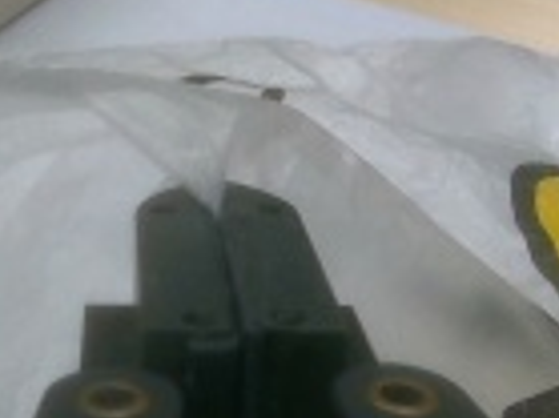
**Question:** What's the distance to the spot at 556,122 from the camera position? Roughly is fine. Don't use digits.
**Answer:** thirty-one centimetres

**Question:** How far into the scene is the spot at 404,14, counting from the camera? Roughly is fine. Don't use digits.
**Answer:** forty-five centimetres

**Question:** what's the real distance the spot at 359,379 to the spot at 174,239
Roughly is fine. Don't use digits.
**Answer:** three centimetres

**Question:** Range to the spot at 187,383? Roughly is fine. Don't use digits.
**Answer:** eight centimetres

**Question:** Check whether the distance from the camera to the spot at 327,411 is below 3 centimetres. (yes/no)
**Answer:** no

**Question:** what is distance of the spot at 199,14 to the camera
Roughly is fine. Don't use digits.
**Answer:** forty-three centimetres

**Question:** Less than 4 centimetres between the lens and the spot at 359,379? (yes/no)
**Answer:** no

